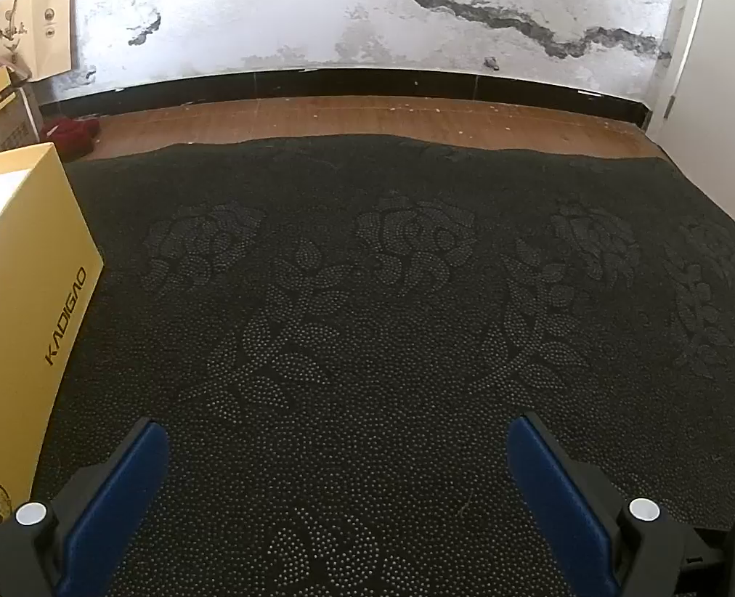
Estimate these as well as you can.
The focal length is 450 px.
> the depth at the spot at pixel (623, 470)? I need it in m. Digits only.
0.22
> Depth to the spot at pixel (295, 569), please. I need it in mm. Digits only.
178
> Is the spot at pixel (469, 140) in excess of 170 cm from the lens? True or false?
false
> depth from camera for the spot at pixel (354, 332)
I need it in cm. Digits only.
27
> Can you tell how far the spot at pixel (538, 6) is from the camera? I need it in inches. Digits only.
50
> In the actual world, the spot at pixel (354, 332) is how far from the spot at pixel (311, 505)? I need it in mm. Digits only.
109
